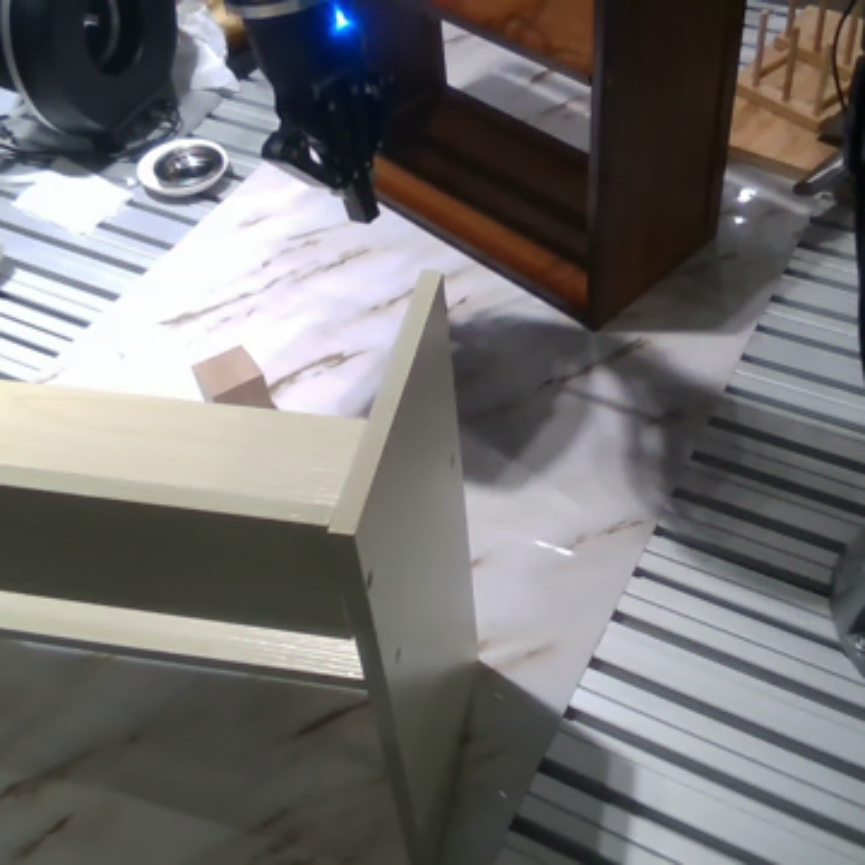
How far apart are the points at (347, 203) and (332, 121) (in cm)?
7.2
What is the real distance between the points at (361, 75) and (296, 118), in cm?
6.8
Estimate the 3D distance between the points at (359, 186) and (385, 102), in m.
0.065
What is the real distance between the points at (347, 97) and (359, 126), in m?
0.022
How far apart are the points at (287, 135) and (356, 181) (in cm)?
7.3
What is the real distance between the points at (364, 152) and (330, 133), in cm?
3.9
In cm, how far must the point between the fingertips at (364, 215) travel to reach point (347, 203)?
2.6
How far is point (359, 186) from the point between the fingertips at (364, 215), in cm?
3.3
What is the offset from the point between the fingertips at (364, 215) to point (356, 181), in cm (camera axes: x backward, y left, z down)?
3.3, 0.1, -1.8
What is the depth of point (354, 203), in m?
0.827
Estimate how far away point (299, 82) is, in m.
0.748
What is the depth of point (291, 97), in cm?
74.8
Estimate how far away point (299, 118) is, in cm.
75.6
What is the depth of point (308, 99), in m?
0.757
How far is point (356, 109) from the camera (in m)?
0.789
